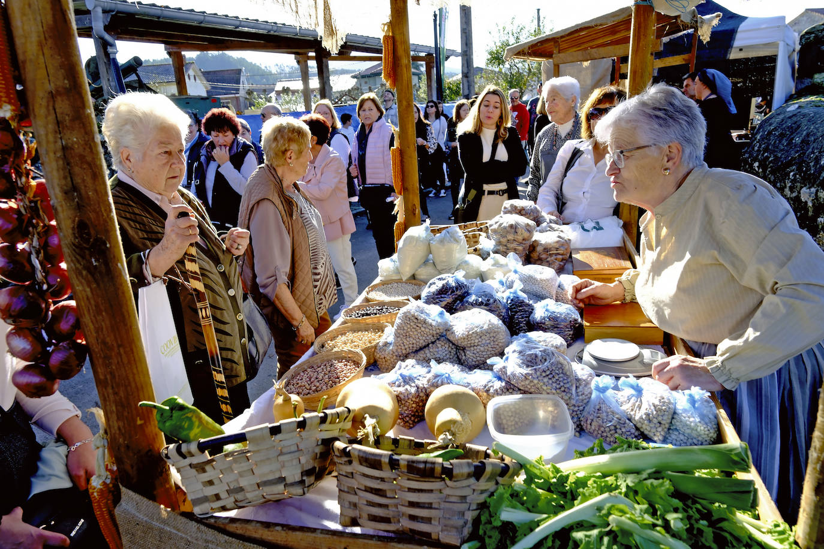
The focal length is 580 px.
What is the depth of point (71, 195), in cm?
92.4
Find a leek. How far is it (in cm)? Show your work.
Position in the image: (665, 460)
Edge pixels: (508, 454), (749, 455)
Size in the image = √((749 − 508)² + (455 − 454)²) = 241 px
Real size ≈ 37.1 cm
Depth = focal length × real size / size in the image = 580 × 37.1 / 241 = 89.3 cm
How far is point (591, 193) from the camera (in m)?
2.38
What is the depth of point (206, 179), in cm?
329.2
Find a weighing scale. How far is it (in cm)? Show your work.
Position in the image: (619, 357)
Edge pixels: (576, 354), (665, 357)
Size in the image = √((665 − 576)² + (357 − 354)²) = 89 px
Real size ≈ 21.3 cm
Depth = focal length × real size / size in the image = 580 × 21.3 / 89 = 138.8 cm
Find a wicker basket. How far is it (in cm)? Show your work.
Position in the image: (258, 462)
Edge pixels: (184, 485), (345, 436)
Size in the image = √((345 − 184)² + (485 − 436)²) = 168 px
Real size ≈ 28.9 cm
Depth = focal length × real size / size in the image = 580 × 28.9 / 168 = 99.8 cm
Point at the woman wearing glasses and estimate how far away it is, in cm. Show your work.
Position in the image: (583, 168)
Edge pixels: (568, 222), (607, 86)
Size in the image = √((607 − 568)² + (222 − 86)²) = 141 px
Real size ≈ 60.5 cm
Depth = focal length × real size / size in the image = 580 × 60.5 / 141 = 248.9 cm
